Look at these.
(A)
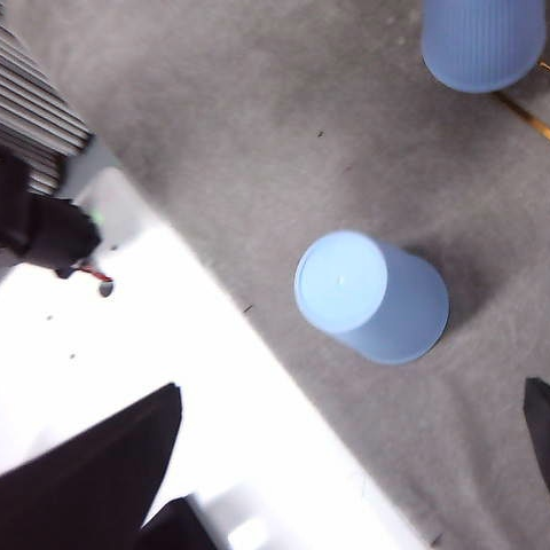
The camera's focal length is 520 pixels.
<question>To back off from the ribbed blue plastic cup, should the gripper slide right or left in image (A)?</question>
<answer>left</answer>
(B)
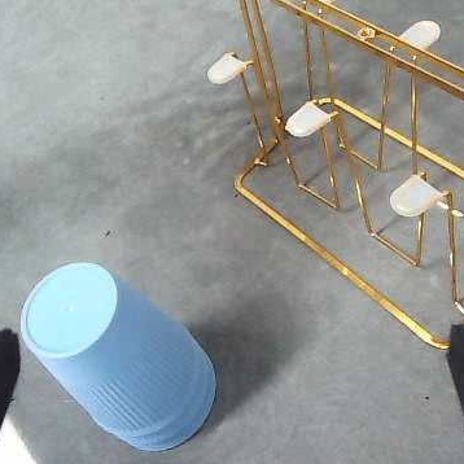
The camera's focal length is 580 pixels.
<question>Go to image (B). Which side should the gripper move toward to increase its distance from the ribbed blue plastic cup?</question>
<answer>right</answer>
